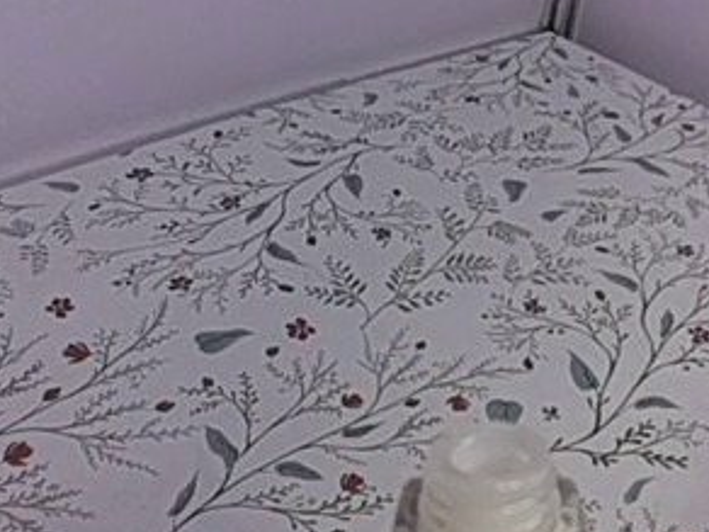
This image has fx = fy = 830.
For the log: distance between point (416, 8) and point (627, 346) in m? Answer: 0.426
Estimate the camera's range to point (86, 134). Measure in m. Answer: 0.608
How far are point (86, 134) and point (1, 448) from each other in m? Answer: 0.292
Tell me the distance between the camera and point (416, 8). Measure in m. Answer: 0.763
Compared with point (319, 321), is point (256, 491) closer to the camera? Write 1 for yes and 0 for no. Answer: 1
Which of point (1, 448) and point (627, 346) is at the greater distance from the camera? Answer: point (627, 346)
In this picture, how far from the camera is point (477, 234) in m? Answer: 0.554
